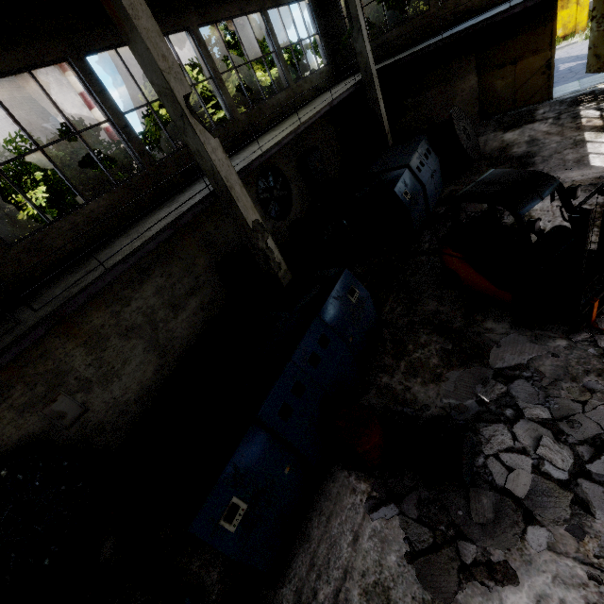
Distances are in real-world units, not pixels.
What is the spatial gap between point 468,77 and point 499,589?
17786mm

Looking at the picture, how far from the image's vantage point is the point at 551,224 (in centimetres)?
751

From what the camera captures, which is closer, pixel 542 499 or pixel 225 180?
pixel 542 499

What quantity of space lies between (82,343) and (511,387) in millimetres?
9002

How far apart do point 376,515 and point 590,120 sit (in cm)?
1440

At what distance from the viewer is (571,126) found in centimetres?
1072

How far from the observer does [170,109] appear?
6.04 m

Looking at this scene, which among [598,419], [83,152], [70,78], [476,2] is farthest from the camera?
[70,78]

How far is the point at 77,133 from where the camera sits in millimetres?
7086

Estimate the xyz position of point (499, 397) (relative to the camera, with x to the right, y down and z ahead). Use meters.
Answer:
(3.25, 1.57, 4.96)

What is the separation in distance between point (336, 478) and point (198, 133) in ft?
23.1

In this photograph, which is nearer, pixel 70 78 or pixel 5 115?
pixel 5 115

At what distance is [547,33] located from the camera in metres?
12.0

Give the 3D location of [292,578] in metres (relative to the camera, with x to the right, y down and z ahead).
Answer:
(-0.14, 3.96, 4.32)

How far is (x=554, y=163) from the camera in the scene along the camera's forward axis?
31.0 ft

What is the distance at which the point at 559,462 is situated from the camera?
3.95 meters

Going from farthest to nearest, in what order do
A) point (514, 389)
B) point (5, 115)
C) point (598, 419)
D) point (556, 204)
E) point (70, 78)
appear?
point (70, 78), point (5, 115), point (556, 204), point (514, 389), point (598, 419)

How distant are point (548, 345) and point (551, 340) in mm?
143

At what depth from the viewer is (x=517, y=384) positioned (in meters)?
5.03

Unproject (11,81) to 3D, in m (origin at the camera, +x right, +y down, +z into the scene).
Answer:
(-54.02, -41.02, 56.22)

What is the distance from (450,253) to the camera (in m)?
6.60

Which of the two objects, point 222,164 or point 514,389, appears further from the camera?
point 222,164

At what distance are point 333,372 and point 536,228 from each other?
4.03 metres
